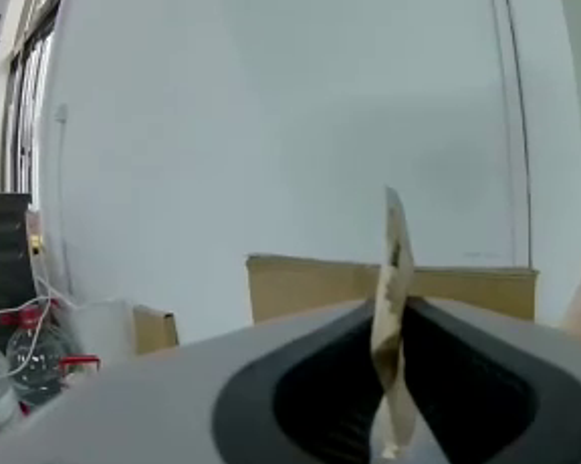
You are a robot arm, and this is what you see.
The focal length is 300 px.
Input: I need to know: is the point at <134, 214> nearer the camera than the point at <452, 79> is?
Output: no
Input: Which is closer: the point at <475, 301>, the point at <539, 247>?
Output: the point at <539, 247>
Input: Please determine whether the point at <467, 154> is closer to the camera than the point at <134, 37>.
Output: yes
